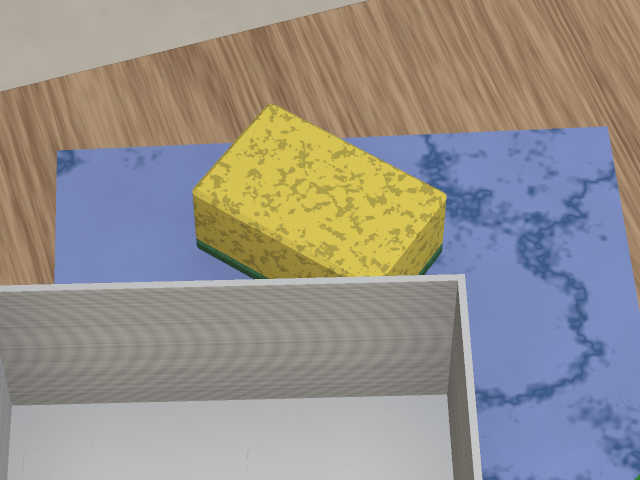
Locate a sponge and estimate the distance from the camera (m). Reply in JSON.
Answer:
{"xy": [314, 206], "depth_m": 0.871}

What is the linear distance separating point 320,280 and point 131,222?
14.7cm

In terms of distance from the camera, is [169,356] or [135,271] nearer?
[169,356]

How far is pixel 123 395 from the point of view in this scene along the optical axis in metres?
0.856

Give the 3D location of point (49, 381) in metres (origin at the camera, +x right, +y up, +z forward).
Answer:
(-0.108, -0.056, 0.846)

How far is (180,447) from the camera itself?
84.9 centimetres

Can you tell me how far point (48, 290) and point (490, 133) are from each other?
0.795 feet

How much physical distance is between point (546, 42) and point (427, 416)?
0.696ft

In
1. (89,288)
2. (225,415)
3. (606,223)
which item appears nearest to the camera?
(89,288)

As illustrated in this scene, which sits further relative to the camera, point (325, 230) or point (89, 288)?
point (325, 230)

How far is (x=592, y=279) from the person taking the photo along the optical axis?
90.0 cm

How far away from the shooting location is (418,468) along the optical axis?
0.843 meters

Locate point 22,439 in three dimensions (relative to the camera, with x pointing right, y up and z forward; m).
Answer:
(-0.119, -0.080, 0.851)

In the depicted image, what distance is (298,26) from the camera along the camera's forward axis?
98.5 cm

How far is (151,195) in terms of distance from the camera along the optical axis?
92.6cm

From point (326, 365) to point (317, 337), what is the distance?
0.021 m

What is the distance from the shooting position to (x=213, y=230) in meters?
0.889

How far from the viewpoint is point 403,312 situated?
81.3 cm
